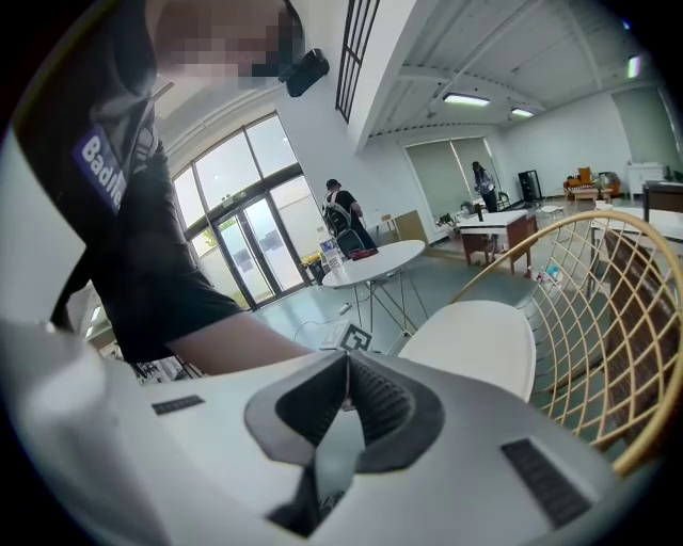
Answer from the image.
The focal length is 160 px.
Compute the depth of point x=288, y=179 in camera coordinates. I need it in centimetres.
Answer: 321.8 centimetres.
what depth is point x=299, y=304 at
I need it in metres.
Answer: 2.863 metres.
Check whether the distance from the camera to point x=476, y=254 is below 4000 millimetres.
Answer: Yep.
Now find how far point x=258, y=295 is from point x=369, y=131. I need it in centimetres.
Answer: 423.6 centimetres.
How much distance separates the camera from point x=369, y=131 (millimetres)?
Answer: 2295 millimetres.
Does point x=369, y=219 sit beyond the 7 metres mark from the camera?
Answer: Nope.
